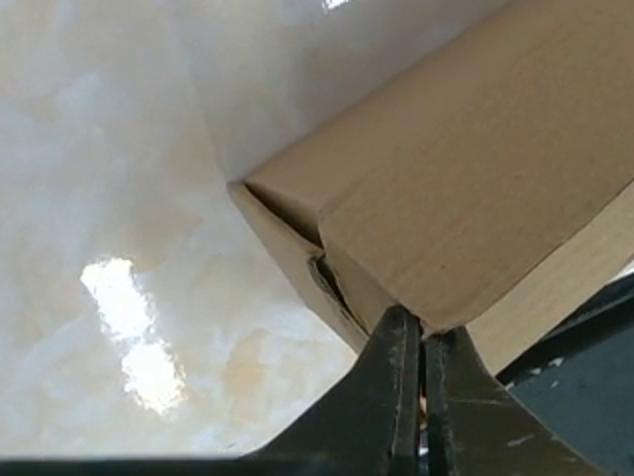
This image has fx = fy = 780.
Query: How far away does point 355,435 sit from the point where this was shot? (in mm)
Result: It's about 86 mm away.
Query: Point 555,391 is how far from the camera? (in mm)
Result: About 300 mm.
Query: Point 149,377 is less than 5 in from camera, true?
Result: No.
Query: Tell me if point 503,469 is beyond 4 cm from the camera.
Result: Yes.
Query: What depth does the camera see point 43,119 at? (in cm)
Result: Roughly 22 cm from the viewpoint.
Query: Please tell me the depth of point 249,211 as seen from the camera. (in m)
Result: 0.23 m from the camera.
